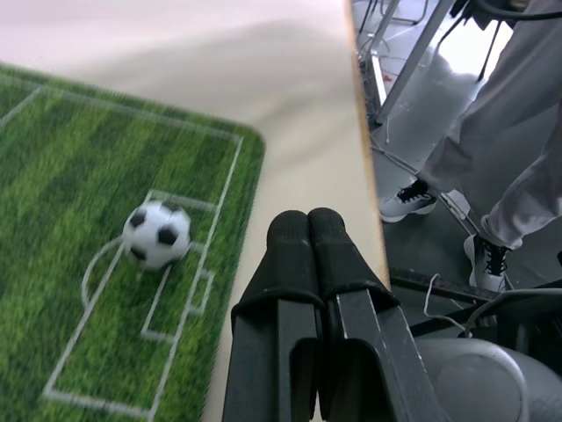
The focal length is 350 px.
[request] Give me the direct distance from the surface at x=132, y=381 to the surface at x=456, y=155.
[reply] 107.8 cm
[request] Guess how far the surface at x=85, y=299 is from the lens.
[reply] 12.1 cm
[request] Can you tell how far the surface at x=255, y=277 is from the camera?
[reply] 7.3 cm
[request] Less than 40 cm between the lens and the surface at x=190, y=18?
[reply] yes
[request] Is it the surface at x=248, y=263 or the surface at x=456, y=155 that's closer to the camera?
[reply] the surface at x=248, y=263
